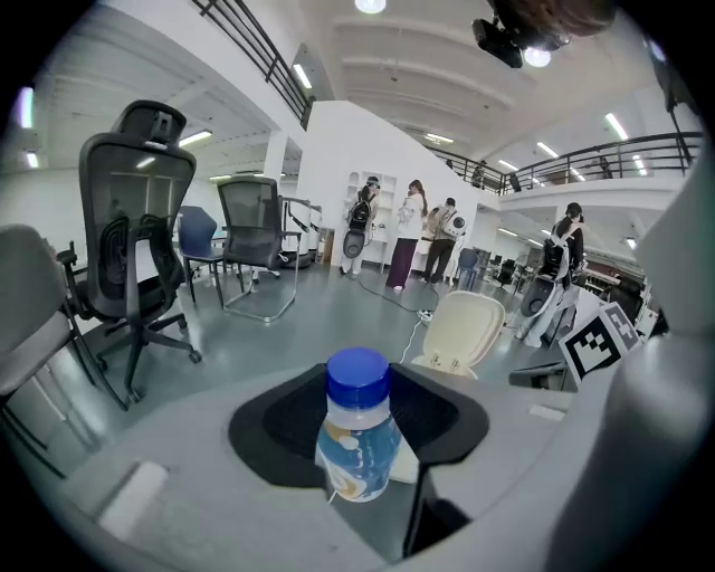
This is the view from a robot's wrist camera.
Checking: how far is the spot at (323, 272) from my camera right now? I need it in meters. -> 2.67
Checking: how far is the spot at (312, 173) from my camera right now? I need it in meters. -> 3.19
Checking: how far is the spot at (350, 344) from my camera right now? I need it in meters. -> 1.11
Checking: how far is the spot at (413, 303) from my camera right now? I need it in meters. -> 1.99
